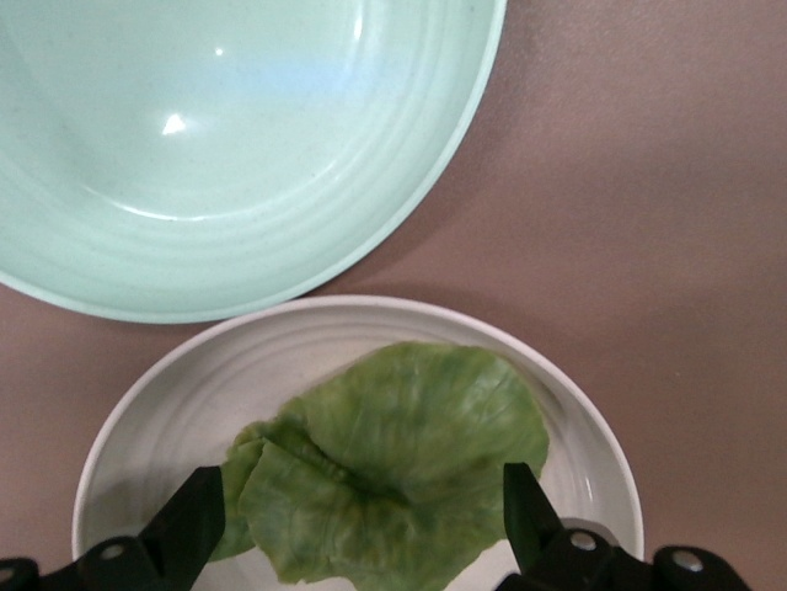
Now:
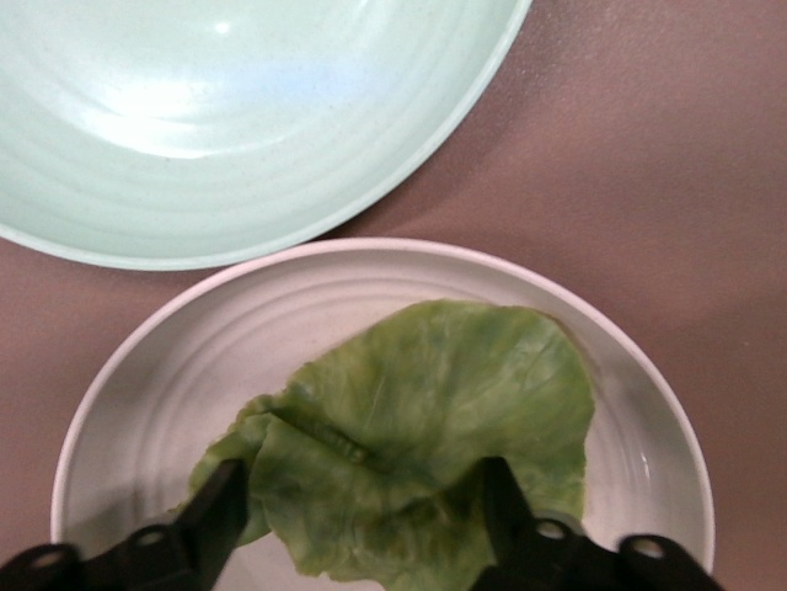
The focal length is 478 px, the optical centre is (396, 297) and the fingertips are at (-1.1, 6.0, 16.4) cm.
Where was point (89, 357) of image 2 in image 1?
[102, 388]
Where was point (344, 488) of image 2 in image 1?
[326, 504]
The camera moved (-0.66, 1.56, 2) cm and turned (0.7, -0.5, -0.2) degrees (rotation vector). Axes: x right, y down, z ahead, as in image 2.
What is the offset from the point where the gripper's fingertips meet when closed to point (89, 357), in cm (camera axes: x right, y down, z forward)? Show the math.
Same point in image 1: (102, 388)
Lens distortion: small
Corrected for the turn = (102, 388) rotated by (-0.7, 0.5, 0.2) degrees = (107, 393)
Shift in y = 393 - 357 = 36 px
Pixels from centre = 393 - 297 = 96 px
Depth = (focal length * move down - pixels from centre * move ahead) / shift = (478 * 1.56 - 96 * 2) / 36 = (745.68 - 192) / 36 = 553.68 / 36 = 15.4 cm
Right of the camera = (x - centre x) * depth / focal length = (89 - 396) * 15.4 / 478 = -9.9 cm
Down from the camera = (y - centre y) * depth / focal length = (357 - 297) * 15.4 / 478 = 1.9 cm
Offset = (right, down, depth) - fingertips = (-9.9, 1.9, 15.4) - (-1.1, 6.0, 16.4) = (-8.8, -4.1, -1.0) cm
Between the fingers? no
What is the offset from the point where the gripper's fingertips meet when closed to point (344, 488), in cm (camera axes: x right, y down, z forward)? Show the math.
Same point in image 1: (326, 504)
Lens distortion: small
Corrected for the turn = (326, 504) rotated by (-0.7, 0.5, 0.2) degrees = (329, 510)
Shift in y = 510 - 488 = 22 px
Pixels from centre = 510 - 297 = 213 px
Depth = (focal length * move down - pixels from centre * move ahead) / shift = (478 * 1.56 - 213 * 2) / 22 = (745.68 - 426) / 22 = 319.68 / 22 = 14.5 cm
Right of the camera = (x - centre x) * depth / focal length = (344 - 396) * 14.5 / 478 = -1.6 cm
Down from the camera = (y - centre y) * depth / focal length = (488 - 297) * 14.5 / 478 = 5.8 cm
Offset = (right, down, depth) - fingertips = (-1.6, 5.8, 14.5) - (-1.1, 6.0, 16.4) = (-0.5, -0.2, -1.9) cm
Between the fingers? yes
